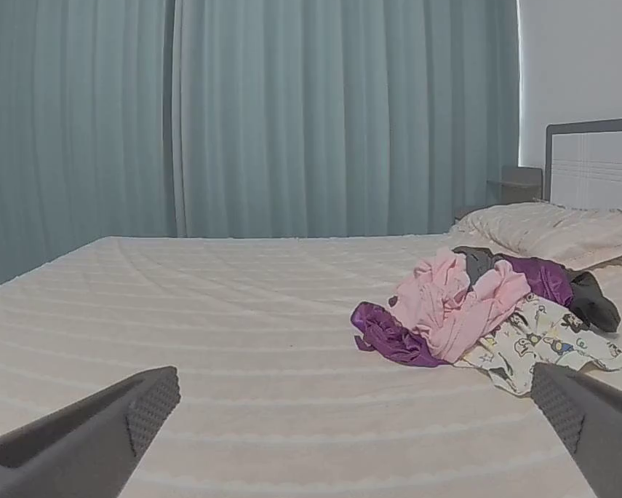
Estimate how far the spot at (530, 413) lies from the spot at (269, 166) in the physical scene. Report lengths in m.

1.55 m

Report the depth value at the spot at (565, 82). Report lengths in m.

1.26 m

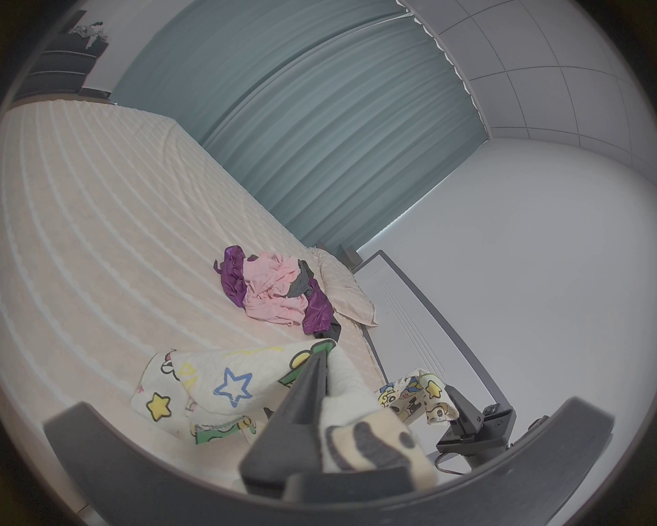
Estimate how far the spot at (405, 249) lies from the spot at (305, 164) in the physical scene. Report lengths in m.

1.12 m

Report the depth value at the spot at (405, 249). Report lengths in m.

1.40 m

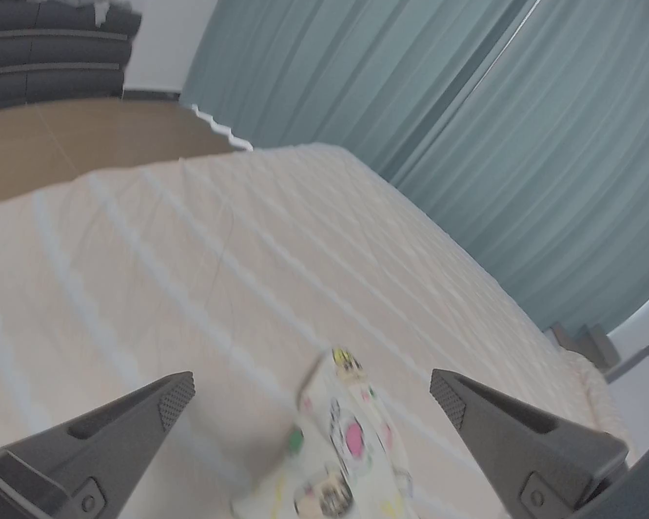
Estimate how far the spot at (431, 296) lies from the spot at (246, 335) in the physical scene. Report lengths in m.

0.40 m

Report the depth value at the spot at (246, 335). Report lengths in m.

0.23 m

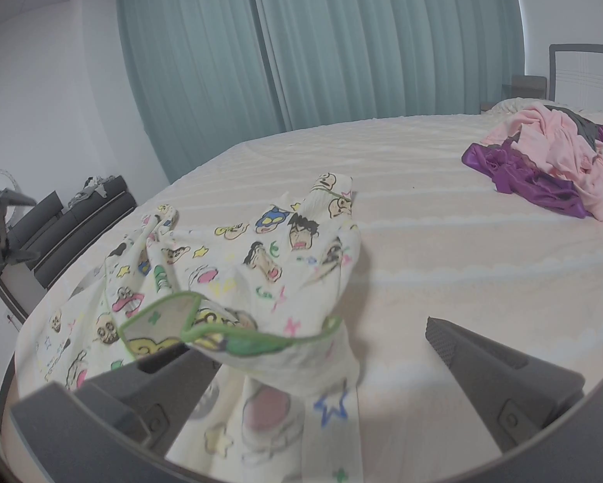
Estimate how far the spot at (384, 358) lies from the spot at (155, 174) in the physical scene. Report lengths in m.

2.55 m

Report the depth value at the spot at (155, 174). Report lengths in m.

1.88 m

